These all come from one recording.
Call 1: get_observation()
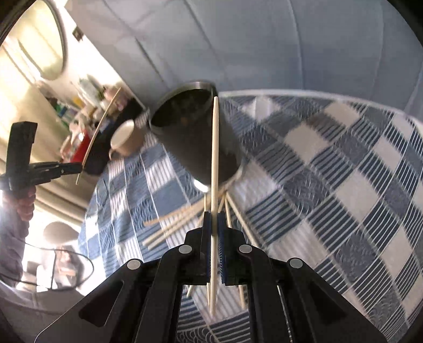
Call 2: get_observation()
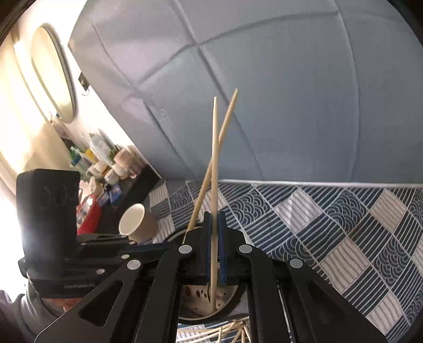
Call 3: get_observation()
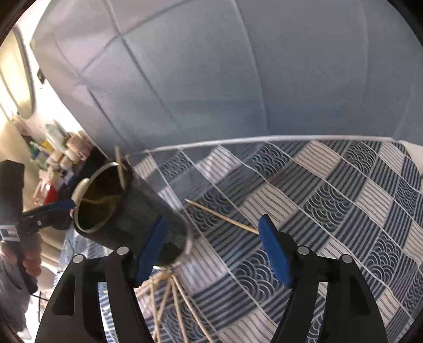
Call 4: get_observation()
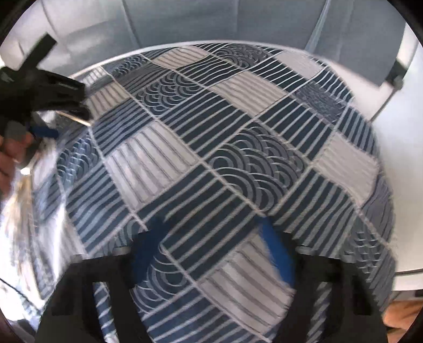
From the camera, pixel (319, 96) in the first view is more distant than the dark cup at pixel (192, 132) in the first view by 13.6 cm.
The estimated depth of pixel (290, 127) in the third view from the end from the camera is 24.0 cm.
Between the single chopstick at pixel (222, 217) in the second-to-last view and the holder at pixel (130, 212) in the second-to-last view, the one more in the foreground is the holder.
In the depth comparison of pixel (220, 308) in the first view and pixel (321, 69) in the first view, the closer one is pixel (220, 308) in the first view.
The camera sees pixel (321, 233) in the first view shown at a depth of 20.3 cm.
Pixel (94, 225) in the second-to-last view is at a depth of 17.5 cm.
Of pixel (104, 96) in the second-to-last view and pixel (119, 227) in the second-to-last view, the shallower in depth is pixel (119, 227) in the second-to-last view.
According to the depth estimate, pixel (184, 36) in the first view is 30.6 cm from the camera.
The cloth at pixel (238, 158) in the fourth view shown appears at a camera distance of 14.8 cm.
